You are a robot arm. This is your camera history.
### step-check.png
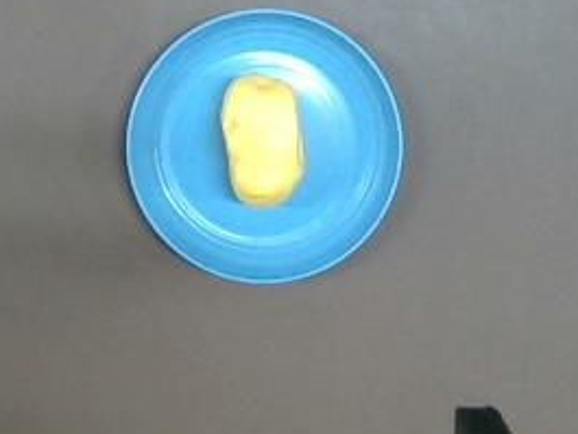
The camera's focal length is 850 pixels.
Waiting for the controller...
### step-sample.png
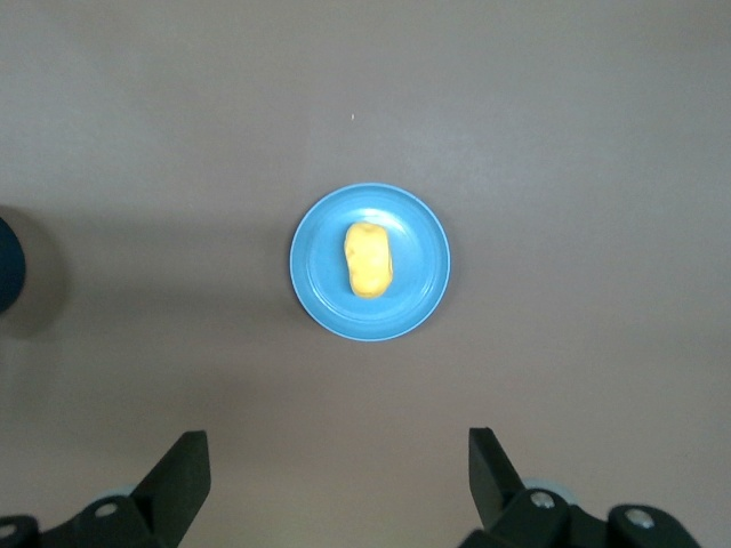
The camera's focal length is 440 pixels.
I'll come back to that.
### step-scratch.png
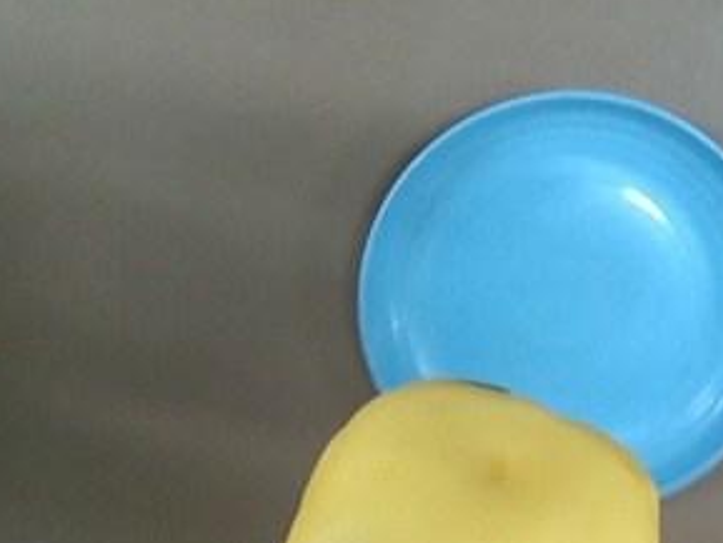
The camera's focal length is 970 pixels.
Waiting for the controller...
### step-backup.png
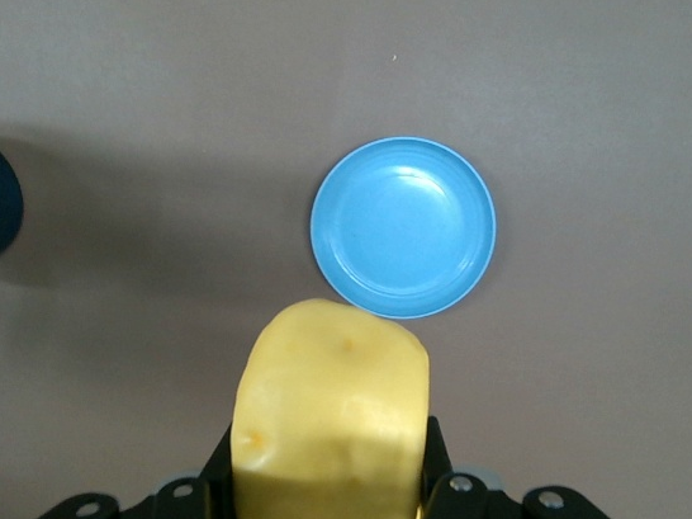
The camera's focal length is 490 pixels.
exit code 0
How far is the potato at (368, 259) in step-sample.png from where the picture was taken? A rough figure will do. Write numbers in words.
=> Twenty inches.
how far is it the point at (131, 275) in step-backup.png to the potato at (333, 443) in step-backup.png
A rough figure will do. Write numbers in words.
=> Twenty-one inches.
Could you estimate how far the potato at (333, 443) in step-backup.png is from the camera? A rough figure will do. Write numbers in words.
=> Five inches.
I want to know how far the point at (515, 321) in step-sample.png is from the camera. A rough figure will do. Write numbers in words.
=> Twenty-three inches.
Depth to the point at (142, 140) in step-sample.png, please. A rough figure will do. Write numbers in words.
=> Twenty-one inches.
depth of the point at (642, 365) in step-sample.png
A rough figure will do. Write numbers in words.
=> Twenty-three inches.
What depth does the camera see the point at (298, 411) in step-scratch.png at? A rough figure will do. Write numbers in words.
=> Twenty inches.
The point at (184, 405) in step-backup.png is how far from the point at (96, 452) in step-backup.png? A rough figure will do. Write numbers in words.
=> Six inches.
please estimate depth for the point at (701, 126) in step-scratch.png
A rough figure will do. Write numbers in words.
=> Seventeen inches.
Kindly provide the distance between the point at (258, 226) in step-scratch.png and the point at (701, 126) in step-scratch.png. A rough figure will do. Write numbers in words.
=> Nine inches.
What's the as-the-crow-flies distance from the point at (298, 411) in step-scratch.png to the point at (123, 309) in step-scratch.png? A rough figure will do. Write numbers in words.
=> Four inches.
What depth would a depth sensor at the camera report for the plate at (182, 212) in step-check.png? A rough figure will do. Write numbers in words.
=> Twenty-four inches.
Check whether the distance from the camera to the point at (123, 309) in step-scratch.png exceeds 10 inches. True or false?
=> True.
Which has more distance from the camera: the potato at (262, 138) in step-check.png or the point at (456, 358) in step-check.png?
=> The point at (456, 358) in step-check.png.
